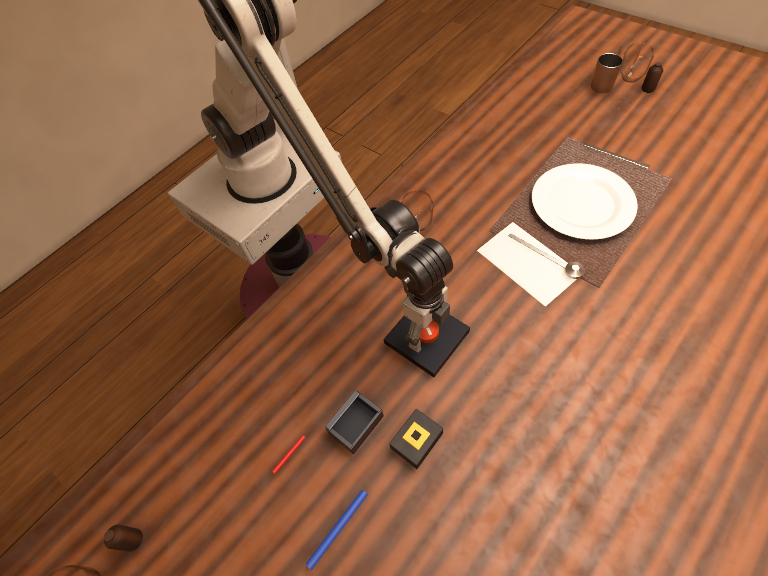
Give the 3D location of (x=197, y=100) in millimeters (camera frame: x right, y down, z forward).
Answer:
(-983, -989, 2556)

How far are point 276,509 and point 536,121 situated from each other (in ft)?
4.108

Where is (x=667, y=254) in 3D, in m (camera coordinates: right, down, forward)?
(0.682, -0.081, 1.166)

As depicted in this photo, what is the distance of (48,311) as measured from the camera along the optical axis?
7.092 feet

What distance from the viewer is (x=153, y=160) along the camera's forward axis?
8.295ft

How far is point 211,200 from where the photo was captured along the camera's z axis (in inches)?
50.54

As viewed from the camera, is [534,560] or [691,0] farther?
[691,0]

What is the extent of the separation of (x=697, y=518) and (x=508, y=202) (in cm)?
80.4

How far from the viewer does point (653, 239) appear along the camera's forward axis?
1192mm

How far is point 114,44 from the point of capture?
82.79 inches

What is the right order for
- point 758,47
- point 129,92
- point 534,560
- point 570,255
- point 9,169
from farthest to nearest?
point 758,47, point 129,92, point 9,169, point 570,255, point 534,560

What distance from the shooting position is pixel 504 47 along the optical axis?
2.902 metres

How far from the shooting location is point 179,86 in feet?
7.996

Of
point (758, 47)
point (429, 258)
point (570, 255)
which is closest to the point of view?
point (429, 258)

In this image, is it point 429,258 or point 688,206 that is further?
point 688,206

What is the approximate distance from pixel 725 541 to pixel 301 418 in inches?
31.88

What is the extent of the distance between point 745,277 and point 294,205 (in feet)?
3.615

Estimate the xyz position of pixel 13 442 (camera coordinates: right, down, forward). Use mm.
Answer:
(-1412, 589, 1848)

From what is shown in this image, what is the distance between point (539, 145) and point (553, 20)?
64.7 cm

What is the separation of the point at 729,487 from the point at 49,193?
8.661ft

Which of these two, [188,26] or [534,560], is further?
[188,26]

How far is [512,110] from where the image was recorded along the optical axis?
148.9 centimetres

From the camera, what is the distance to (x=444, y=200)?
1.320m
